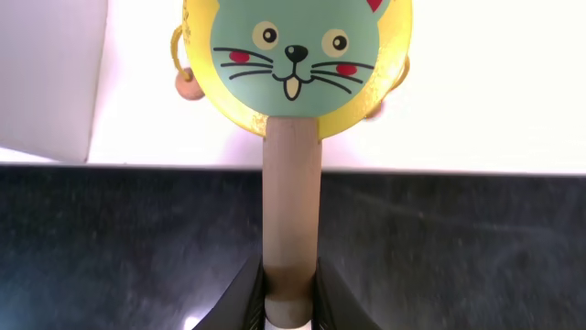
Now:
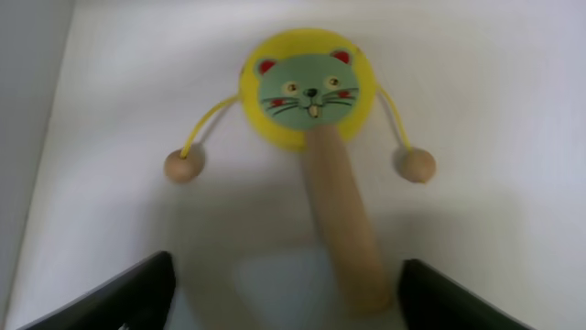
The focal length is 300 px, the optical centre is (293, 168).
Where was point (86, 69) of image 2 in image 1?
out of view
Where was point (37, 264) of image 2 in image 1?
[99, 111]
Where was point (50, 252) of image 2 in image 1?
[107, 105]
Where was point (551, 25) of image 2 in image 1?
out of view
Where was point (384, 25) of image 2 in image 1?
out of view
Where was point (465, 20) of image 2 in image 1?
out of view
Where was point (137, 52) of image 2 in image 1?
out of view
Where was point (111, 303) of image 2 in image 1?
on the gripper
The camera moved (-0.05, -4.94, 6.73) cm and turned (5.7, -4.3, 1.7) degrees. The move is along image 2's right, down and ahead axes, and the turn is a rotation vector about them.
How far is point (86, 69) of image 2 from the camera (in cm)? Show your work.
Same point in image 1: out of view, so can't triangulate
Depth by eye ~ 13.5 cm
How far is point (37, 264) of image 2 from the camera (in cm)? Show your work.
Same point in image 1: (99, 111)
Lens distortion: small
Corrected for the turn = (99, 111) rotated by (-5.7, 4.3, -1.7) degrees = (131, 148)
Disparity in y = 148 - 264 = -116 px
Pixels from centre = 148 - 168 = -20 px
Depth = (focal length * move down - pixels from centre * move ahead) / disparity = (300 * (-4.94) - (-20) * 6.73) / (-116) = (-1482 - (-134.6)) / (-116) = -1347.4 / (-116) = 11.6 cm
